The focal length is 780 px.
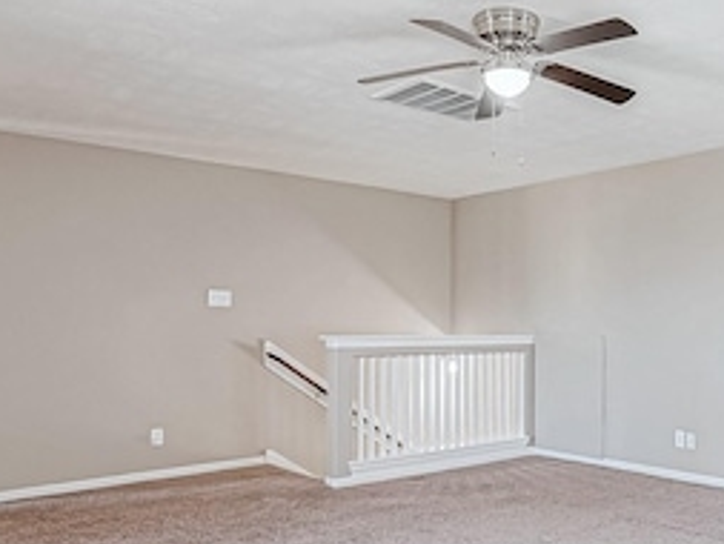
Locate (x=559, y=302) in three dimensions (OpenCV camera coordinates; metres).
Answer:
(1.80, 0.27, 6.80)

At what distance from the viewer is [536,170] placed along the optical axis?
6.57 metres

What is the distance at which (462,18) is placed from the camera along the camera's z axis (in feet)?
11.3

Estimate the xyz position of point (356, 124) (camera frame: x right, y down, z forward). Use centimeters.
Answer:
(2, -96, 539)

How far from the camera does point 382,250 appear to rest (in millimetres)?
7627

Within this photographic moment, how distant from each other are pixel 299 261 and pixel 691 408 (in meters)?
3.59

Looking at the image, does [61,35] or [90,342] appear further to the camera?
[90,342]

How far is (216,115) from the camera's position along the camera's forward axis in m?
5.42

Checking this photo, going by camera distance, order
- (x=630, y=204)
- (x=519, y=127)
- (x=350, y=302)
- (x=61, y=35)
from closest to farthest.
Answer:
1. (x=61, y=35)
2. (x=519, y=127)
3. (x=630, y=204)
4. (x=350, y=302)

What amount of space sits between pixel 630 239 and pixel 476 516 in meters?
2.74

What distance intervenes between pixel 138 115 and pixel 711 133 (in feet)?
12.3

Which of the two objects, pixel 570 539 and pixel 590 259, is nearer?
pixel 570 539

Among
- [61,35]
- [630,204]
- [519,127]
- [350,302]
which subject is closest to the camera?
[61,35]

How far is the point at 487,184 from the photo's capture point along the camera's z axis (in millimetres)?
7262

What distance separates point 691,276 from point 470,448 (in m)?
2.35

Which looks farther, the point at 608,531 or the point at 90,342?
the point at 90,342

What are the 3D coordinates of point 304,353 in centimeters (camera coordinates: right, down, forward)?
(-43, 74, 714)

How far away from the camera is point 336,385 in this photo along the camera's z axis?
5854 mm

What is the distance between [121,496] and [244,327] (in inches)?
65.7

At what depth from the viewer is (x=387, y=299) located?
7.63m

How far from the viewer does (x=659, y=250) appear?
5897mm

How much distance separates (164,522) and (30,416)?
1.56 metres

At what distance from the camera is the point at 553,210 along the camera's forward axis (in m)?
6.93
